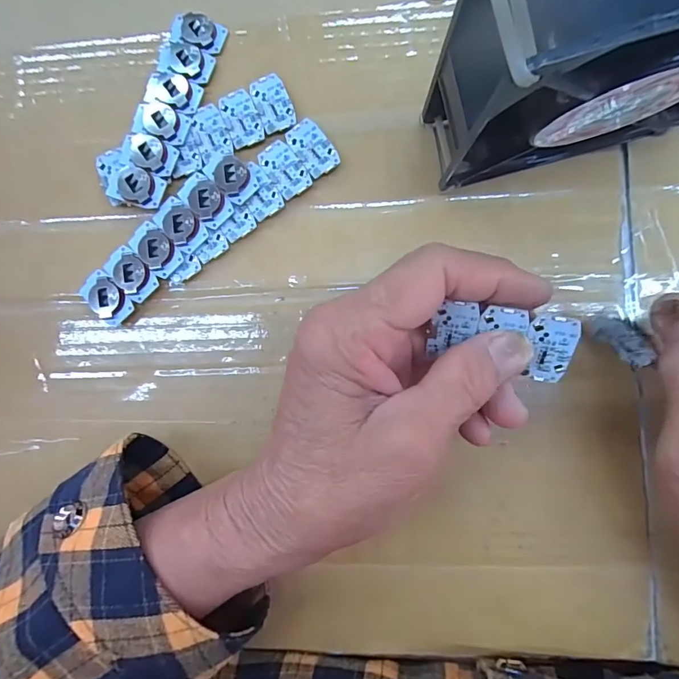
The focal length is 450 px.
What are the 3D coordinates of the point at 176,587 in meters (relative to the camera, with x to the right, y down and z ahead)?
(-0.059, 0.090, 0.163)

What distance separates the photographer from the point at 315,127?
9.19 inches

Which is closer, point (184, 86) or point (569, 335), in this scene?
point (569, 335)

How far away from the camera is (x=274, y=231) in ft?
0.774

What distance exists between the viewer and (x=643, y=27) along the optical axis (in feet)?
0.367

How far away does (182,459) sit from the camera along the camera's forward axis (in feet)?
0.770

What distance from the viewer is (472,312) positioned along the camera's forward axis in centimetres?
17.3

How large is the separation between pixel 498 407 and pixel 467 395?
0.121 feet

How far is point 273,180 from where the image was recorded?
23.3 centimetres

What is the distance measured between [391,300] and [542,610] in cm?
18.3

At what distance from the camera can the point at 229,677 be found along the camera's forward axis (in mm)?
216

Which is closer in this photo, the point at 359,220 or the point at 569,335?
the point at 569,335

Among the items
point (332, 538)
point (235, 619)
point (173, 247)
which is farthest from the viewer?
point (173, 247)

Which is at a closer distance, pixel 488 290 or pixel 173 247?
pixel 488 290

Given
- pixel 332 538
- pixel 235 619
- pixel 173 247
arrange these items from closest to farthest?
pixel 332 538 → pixel 235 619 → pixel 173 247

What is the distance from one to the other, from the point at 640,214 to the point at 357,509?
0.664ft

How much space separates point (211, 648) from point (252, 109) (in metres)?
0.247

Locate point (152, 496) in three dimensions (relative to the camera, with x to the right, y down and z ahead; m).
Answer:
(-0.097, 0.081, 0.231)

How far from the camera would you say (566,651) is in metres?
0.220

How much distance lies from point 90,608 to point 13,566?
5.5 cm

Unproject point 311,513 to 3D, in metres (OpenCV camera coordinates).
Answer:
(-0.009, 0.057, 0.148)

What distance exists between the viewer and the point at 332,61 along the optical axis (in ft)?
0.785

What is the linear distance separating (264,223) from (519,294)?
134mm
